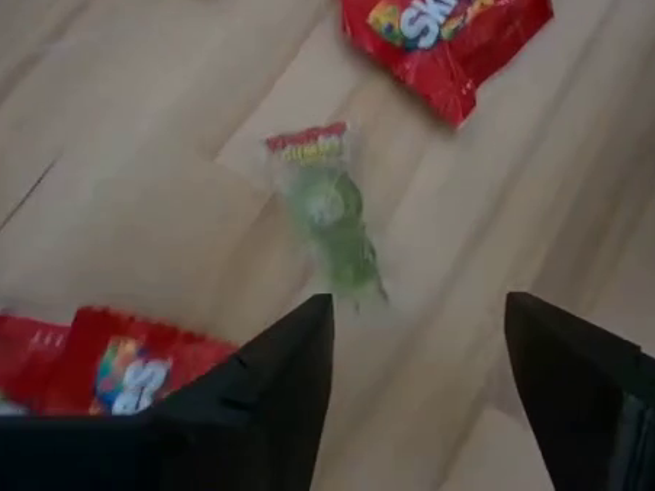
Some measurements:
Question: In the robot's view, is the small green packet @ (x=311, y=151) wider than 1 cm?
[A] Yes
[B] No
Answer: A

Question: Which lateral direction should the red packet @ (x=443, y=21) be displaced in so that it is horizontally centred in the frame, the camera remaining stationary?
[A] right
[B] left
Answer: B

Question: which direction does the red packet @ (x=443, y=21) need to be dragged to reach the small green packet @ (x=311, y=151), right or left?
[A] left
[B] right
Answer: A

